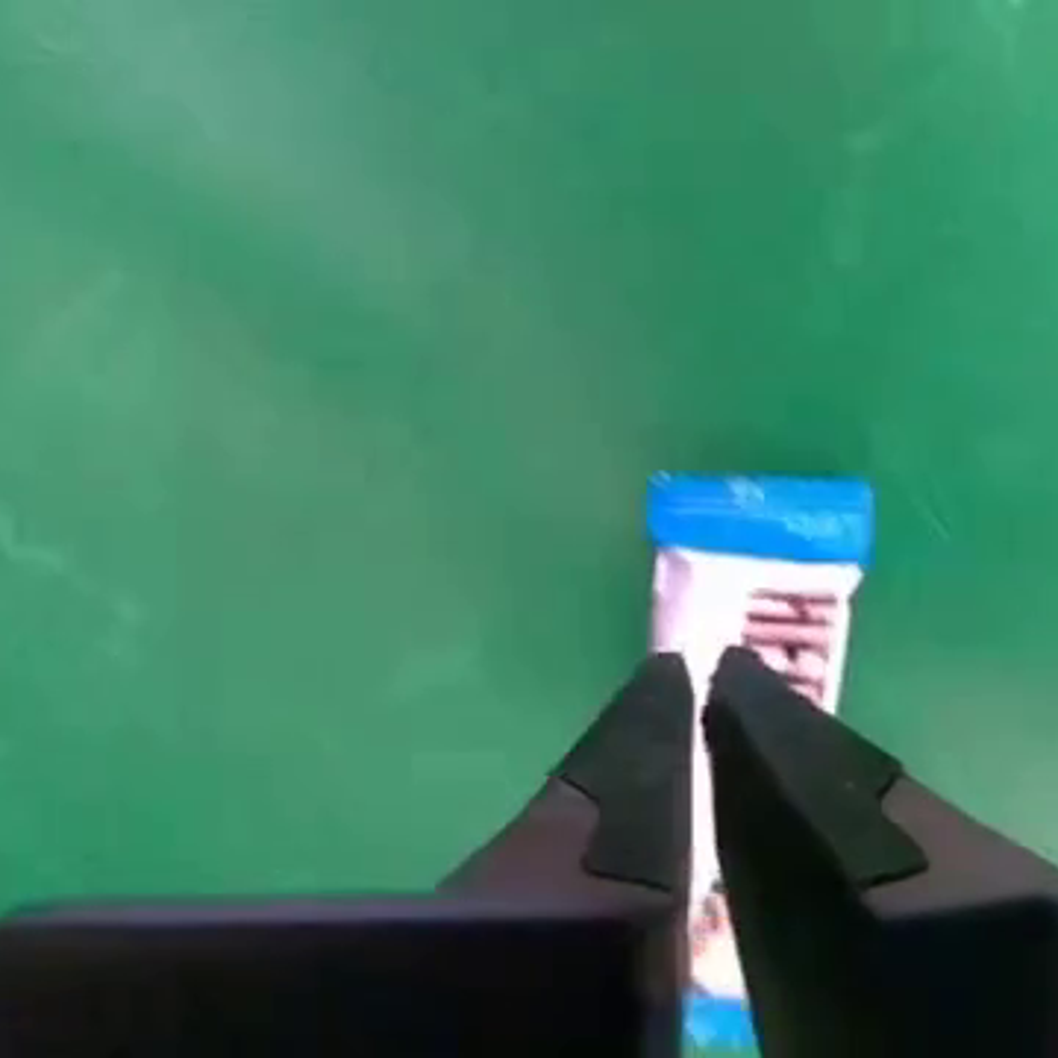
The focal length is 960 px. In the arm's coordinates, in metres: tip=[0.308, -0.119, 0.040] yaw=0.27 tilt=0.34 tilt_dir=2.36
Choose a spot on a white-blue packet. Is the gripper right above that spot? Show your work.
White-blue packet: at (753, 577)
Going straight down, the gripper lands at: (727, 636)
Gap right in the image ≈ 0.004 m
Gap up in the image ≈ 0.009 m
Image right, in the arm's axes = (cos(yaw), sin(yaw)) = (cos(0.27), sin(0.27)) = (0.964, 0.267)
Image up, in the arm's axes = (-sin(yaw), cos(yaw)) = (-0.267, 0.964)
Move = gap right × image right + gap up × image up = 0.004 × (0.964, 0.267) + 0.009 × (-0.267, 0.964) = (0.001, 0.010) m
Goal = tip + move = (0.308, -0.119) + (0.001, 0.010) = (0.309, -0.109) m
Distance to move = √(0.001² + 0.010²) = 0.010 m
Lined up (within 0.02 m)? 0.010 < 0.02, so yes
